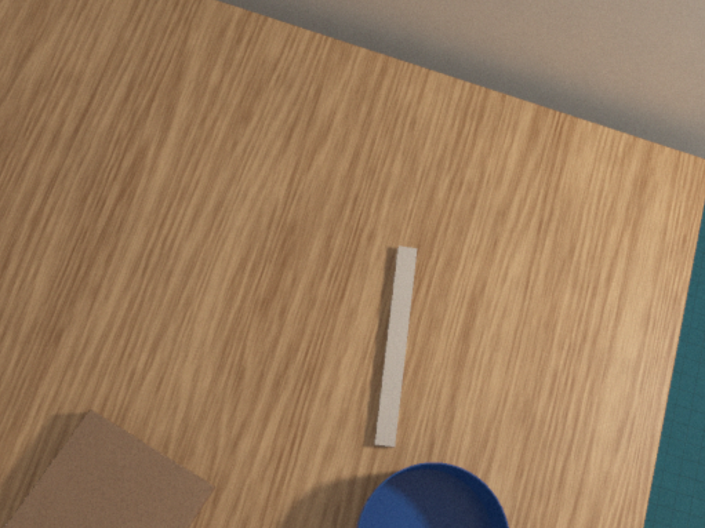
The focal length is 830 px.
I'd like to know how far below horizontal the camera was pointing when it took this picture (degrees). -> 73
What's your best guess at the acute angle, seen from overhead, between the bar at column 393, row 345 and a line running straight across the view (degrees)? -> 83
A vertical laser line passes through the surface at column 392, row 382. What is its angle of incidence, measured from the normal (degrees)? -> 0
